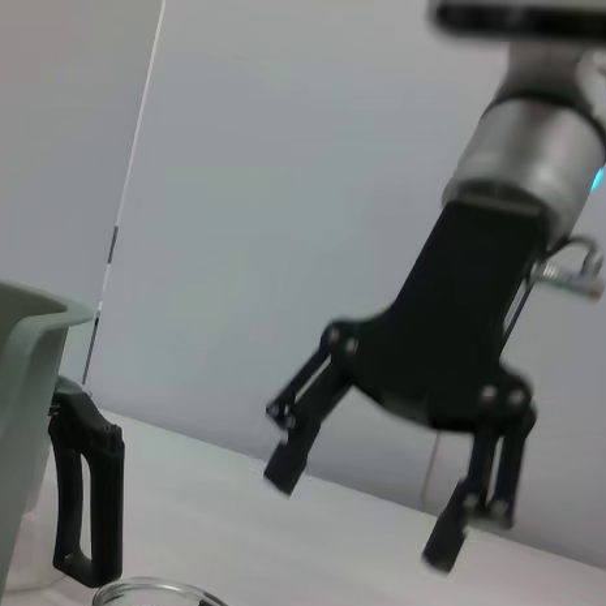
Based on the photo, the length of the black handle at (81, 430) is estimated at 110 millimeters.
